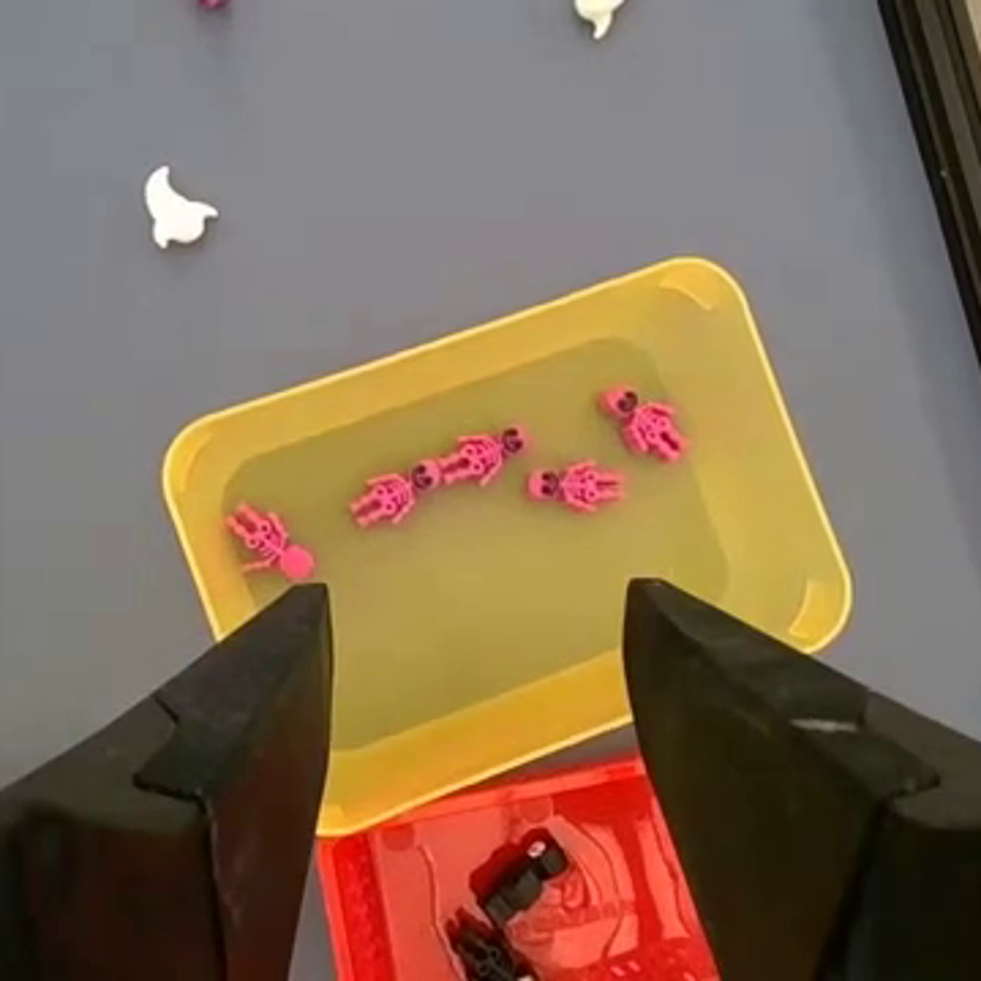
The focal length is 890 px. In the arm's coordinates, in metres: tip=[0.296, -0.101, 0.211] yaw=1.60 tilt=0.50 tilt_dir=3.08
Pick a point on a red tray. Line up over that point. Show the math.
Red tray: at (598, 873)
Going straight down, the gripper lands at: (391, 620)
Offset right in the picture: about 0.075 m
Offset up in the picture: about -0.090 m
Picture right, in the arm's axes = (cos(yaw), sin(yaw)) = (cos(1.60), sin(1.60)) = (-0.029, 1.000)
Picture up, in the arm's axes = (-sin(yaw), cos(yaw)) = (-1.000, -0.029)
Move = offset right * picture right + offset up * picture up = 0.075 * (-0.029, 1.000) + (-0.090) * (-1.000, -0.029) = (0.088, 0.078) m
New position = tip + move = (0.296, -0.101) + (0.088, 0.078) = (0.384, -0.023) m
Length of the move = sqrt(0.088^2 + 0.078^2) = 0.118 m
Lined up before the move (within 0.02 m)? 0.118 >= 0.02, so no
